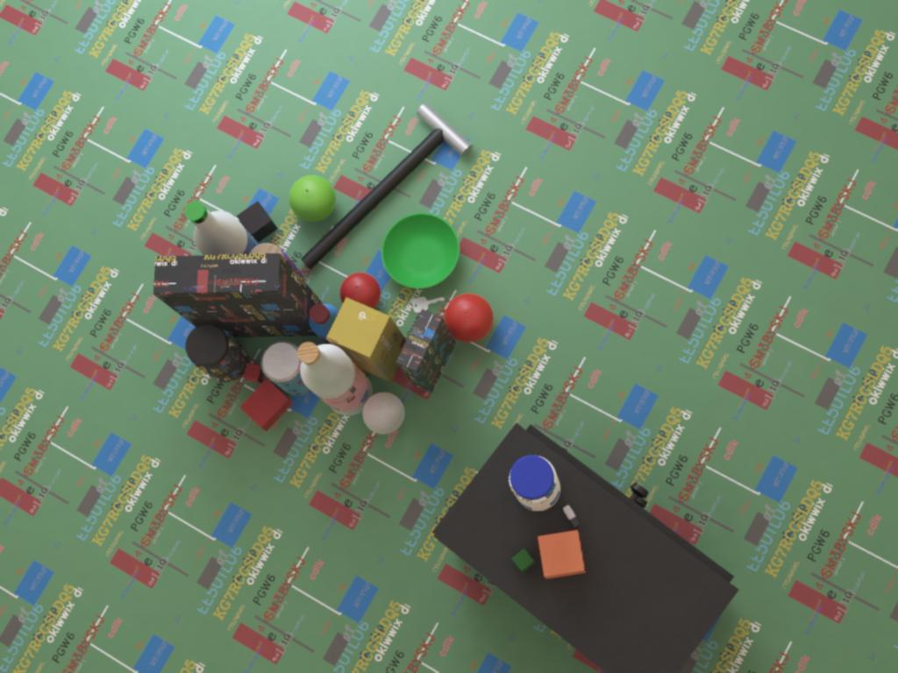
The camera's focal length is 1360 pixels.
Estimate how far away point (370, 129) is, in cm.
231.5
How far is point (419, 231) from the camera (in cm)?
225.4
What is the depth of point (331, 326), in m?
2.048
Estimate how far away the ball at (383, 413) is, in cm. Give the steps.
Actual span ~ 6.5 cm
Edges: (383, 393), (383, 434)
Apparent span = 434 - 393 = 41 px
Distance from the camera = focal length * actual span / apparent span = 1360 * 6.5 / 41 = 215.6 cm
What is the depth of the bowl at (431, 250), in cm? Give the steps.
Actual span ~ 12.7 cm
Edges: (381, 250), (459, 250)
Apparent span = 459 - 381 = 78 px
Distance from the camera = focal length * actual span / apparent span = 1360 * 12.7 / 78 = 221.4 cm
